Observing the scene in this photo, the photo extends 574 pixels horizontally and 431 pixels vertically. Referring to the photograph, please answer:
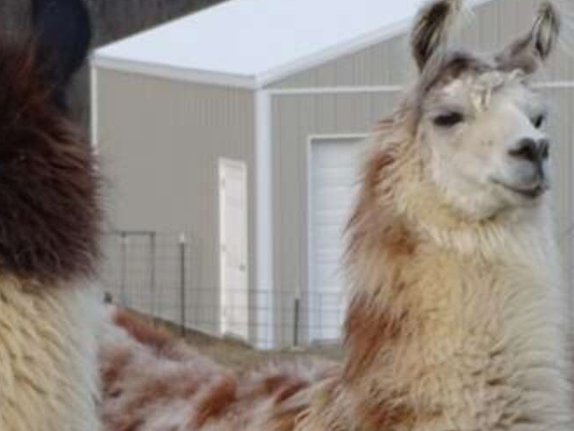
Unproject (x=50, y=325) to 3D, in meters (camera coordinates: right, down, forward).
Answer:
(-0.33, 0.16, 3.68)

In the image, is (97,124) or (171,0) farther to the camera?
(171,0)

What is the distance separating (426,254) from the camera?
4975 millimetres

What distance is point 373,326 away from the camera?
497 centimetres

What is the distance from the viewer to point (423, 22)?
527 cm

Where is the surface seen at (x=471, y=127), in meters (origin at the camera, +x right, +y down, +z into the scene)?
(0.36, -0.17, 5.02)

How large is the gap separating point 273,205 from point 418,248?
23.0 metres

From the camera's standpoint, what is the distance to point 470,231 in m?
4.98

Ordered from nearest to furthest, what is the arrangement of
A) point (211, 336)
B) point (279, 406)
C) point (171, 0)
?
point (279, 406) < point (211, 336) < point (171, 0)

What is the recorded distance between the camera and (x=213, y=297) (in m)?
29.6

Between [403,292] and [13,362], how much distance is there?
57.4 inches

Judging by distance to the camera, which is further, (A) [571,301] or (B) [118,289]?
(B) [118,289]

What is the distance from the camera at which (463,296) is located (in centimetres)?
491

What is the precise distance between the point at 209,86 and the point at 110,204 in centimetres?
2523

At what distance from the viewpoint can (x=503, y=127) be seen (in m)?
5.01

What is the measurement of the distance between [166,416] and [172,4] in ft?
155

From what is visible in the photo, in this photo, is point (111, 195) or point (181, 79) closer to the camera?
point (111, 195)

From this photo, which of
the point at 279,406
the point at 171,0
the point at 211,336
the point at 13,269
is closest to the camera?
the point at 13,269

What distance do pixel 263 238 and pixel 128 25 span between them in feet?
75.3

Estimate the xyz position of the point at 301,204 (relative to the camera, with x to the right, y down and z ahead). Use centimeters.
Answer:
(16, -12, 2821)

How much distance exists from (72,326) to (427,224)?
1.41 meters

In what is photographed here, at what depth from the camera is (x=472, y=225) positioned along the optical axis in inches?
196

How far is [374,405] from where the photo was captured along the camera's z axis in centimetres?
489
